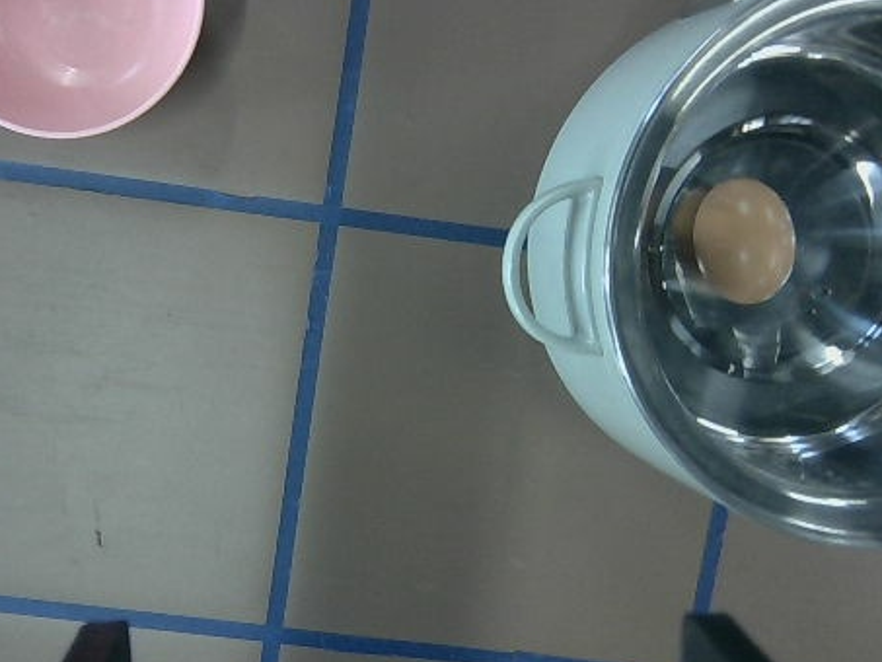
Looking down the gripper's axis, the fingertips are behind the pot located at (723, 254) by 27.3 centimeters.
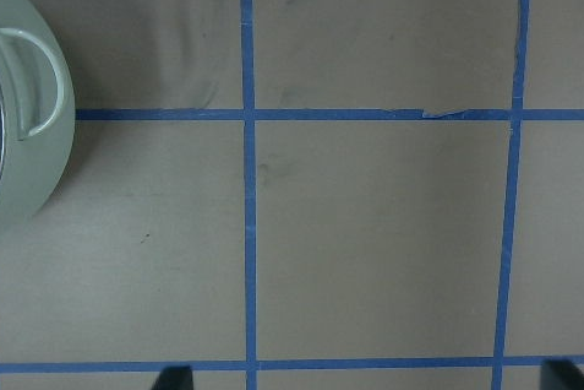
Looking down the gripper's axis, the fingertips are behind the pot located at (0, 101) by 20.0 centimeters.
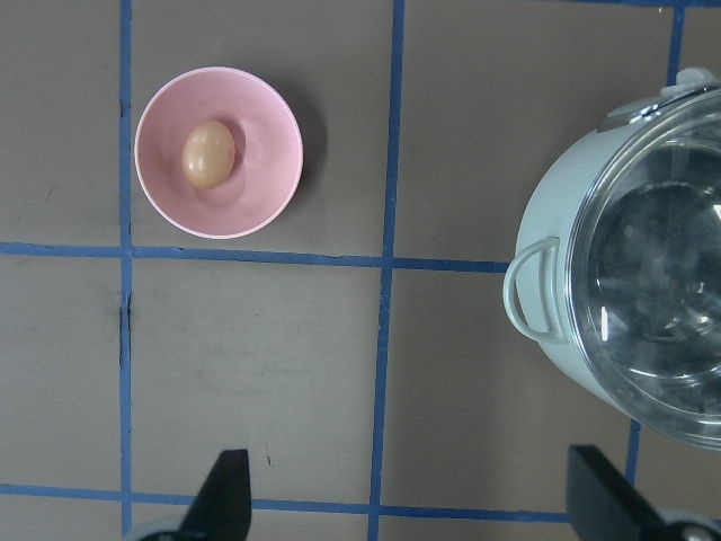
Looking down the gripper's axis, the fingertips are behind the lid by 26.9 centimeters.
